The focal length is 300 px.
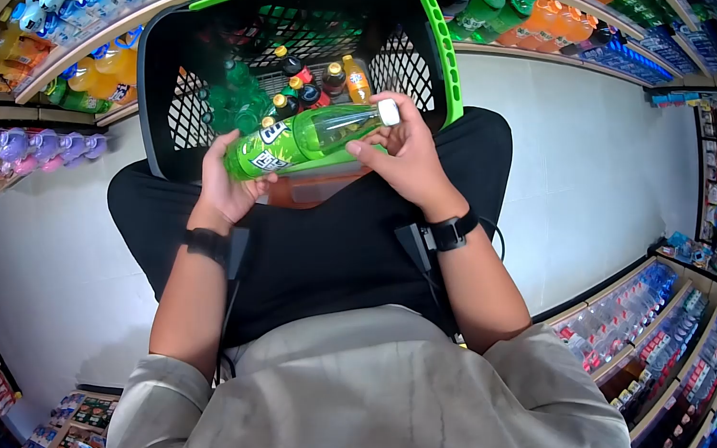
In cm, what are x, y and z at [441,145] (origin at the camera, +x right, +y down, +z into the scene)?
(12.6, -11.7, 42.0)

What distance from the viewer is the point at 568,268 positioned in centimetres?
121.2

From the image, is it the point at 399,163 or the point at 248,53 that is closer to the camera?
the point at 399,163

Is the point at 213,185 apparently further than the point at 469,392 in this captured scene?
Yes

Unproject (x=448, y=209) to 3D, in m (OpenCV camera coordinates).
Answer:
(0.103, -0.017, 0.328)

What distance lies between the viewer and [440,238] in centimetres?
34.1

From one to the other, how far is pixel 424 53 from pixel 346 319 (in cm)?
51.2

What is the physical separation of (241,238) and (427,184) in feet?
0.769

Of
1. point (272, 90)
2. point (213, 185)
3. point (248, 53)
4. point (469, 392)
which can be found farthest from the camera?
point (272, 90)

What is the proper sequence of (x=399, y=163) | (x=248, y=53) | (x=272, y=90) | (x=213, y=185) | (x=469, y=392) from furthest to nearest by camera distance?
(x=272, y=90)
(x=248, y=53)
(x=213, y=185)
(x=399, y=163)
(x=469, y=392)

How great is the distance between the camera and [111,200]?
38.6 cm

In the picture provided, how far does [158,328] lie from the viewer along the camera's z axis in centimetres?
28.4

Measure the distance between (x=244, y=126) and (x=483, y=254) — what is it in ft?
2.152

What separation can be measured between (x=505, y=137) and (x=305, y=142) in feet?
1.200

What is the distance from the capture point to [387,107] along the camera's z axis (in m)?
0.295

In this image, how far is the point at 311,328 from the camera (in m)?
0.311

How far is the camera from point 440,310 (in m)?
0.385

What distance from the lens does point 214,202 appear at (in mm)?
357

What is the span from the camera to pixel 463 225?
0.329 meters

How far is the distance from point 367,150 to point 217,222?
0.705 ft

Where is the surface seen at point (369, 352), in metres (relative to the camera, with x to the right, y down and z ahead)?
(0.013, 0.127, 0.271)

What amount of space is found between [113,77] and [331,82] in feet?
1.997
